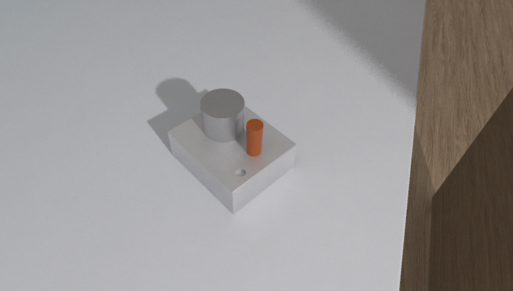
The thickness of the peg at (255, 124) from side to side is 1.3 centimeters.
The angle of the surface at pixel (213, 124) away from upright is 0 degrees.
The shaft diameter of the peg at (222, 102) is 3.5 centimeters.
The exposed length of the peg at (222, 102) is 2.8 centimeters.
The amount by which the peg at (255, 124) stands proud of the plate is 2.9 centimeters.
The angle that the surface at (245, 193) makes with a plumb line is 0 degrees.
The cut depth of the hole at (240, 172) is 0.4 centimeters.
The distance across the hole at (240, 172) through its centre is 0.8 centimeters.
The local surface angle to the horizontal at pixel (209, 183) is 90 degrees.
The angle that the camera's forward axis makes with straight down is 41 degrees.
